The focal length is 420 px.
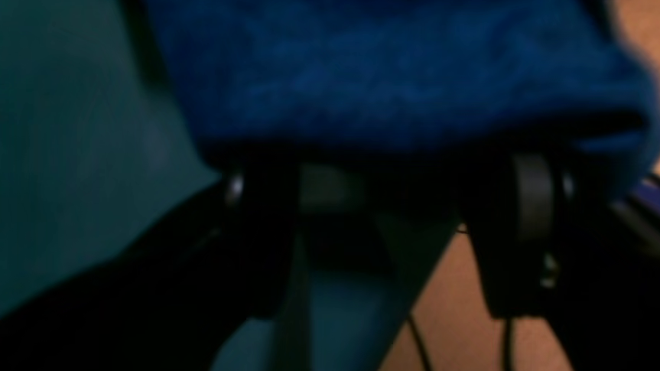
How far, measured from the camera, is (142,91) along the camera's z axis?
0.421 feet

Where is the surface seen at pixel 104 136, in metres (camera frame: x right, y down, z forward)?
(-0.063, -0.014, 0.132)

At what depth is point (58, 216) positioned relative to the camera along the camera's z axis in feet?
0.457

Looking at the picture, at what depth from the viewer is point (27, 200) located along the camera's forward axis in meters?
0.140

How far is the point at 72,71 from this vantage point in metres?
0.131

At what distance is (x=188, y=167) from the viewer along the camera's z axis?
5.09 inches

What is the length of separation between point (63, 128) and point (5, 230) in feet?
0.126

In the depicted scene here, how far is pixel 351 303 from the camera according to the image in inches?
5.04

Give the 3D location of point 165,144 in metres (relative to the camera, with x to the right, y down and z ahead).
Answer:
(-0.046, -0.011, 0.130)

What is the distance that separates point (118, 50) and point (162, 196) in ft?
0.136

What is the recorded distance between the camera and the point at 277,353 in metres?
0.136

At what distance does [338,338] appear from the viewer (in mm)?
131

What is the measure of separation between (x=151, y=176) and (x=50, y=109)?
0.108 ft

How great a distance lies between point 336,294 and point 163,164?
63 millimetres

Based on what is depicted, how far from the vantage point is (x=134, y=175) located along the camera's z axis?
0.435ft

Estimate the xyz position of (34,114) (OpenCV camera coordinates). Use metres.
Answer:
(-0.083, -0.020, 0.135)
